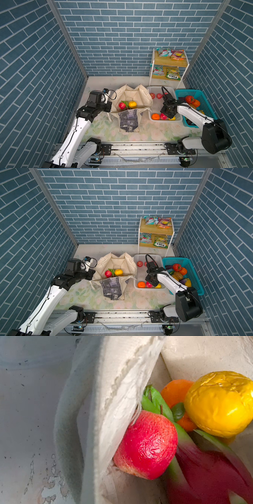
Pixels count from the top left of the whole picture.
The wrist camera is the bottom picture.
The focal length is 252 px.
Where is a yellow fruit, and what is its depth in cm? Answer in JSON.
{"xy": [221, 403], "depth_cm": 21.3}
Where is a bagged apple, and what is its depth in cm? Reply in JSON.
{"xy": [145, 450], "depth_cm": 18.2}
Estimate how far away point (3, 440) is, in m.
0.302
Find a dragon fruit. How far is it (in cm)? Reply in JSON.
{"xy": [213, 502], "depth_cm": 20.4}
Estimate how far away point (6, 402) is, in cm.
31.6
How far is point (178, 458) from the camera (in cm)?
22.4
